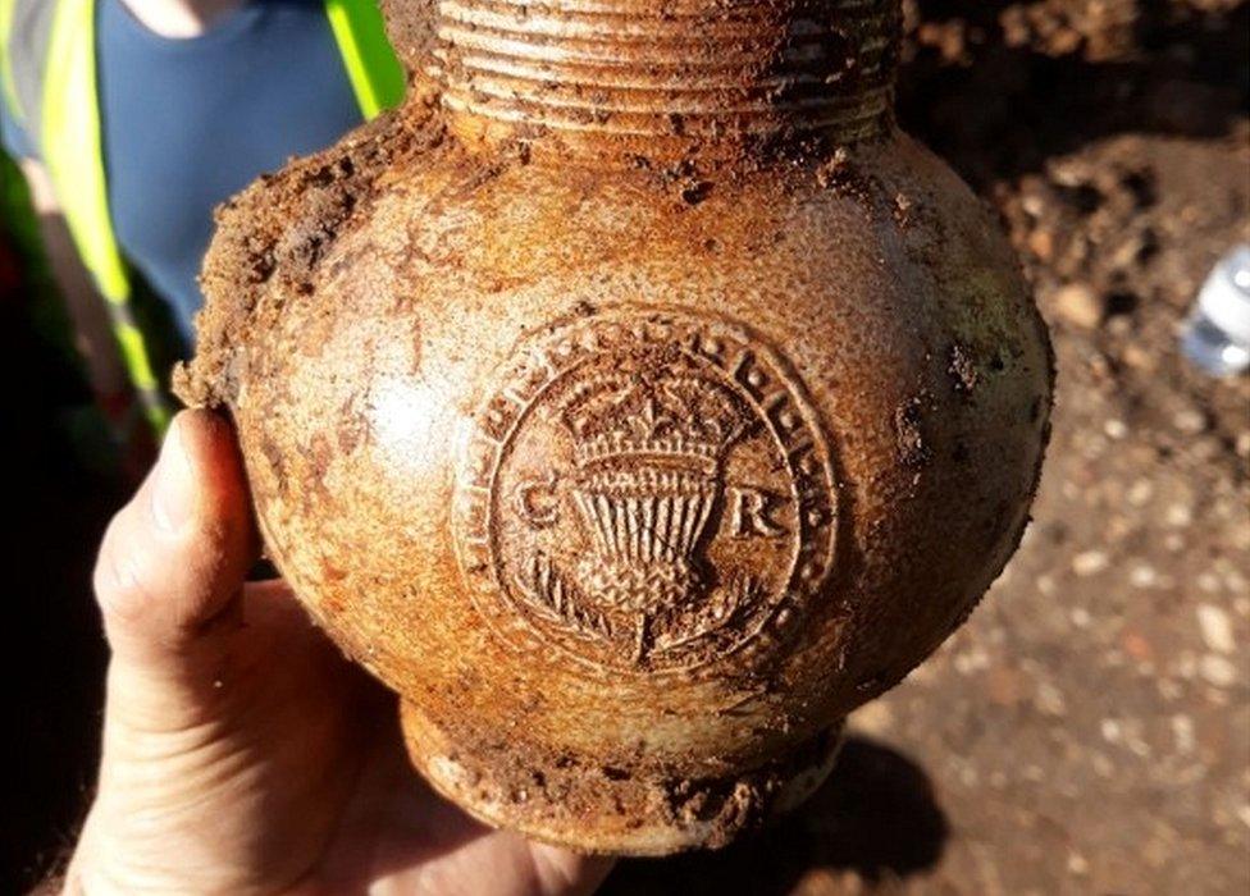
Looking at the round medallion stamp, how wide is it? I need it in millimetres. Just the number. 54
